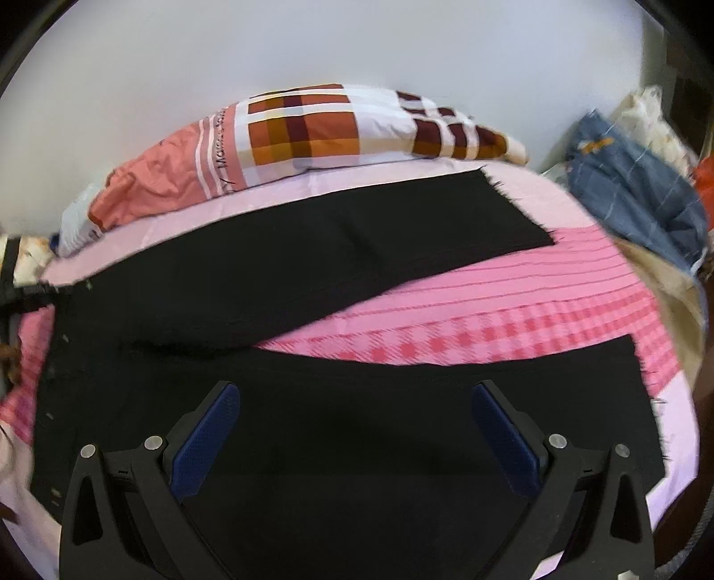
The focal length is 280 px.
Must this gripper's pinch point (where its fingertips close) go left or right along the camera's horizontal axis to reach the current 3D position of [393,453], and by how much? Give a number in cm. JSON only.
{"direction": "right", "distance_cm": 2.4}

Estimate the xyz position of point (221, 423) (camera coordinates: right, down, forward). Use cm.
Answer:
(-5.2, 4.7, 9.1)

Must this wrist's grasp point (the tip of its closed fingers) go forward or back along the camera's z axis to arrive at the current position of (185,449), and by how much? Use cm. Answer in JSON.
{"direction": "back", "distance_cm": 6.6}

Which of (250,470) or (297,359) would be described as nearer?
(250,470)

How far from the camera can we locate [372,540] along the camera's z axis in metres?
0.125

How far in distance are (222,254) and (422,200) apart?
0.881 feet

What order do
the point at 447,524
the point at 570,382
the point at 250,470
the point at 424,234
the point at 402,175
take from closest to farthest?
the point at 447,524 → the point at 250,470 → the point at 570,382 → the point at 424,234 → the point at 402,175

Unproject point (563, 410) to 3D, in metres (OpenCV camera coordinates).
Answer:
(0.176, 0.091, 0.171)

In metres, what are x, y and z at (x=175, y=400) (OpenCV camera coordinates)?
(-0.145, 0.078, 0.177)

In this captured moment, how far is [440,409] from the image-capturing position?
18.1 centimetres

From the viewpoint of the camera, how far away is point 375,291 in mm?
255

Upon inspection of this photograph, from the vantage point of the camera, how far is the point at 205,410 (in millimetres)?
83

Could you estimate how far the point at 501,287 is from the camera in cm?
25.5

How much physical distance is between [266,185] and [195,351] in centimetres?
30.2

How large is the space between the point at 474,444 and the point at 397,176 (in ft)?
1.242

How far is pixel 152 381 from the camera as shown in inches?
7.19

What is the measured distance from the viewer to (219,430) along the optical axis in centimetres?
8.8

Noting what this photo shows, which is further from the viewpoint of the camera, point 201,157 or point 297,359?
point 201,157

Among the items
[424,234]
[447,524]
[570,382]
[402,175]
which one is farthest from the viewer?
[402,175]

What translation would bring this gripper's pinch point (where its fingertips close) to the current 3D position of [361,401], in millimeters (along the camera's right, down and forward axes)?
(3, 33, 57)

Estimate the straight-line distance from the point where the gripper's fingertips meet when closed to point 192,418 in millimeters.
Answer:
78

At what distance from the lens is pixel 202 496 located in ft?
0.444

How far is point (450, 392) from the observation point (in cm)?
19.0

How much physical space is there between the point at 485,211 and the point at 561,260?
0.409 feet

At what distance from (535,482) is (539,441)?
14 millimetres

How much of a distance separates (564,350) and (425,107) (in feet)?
1.534

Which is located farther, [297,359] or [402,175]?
[402,175]
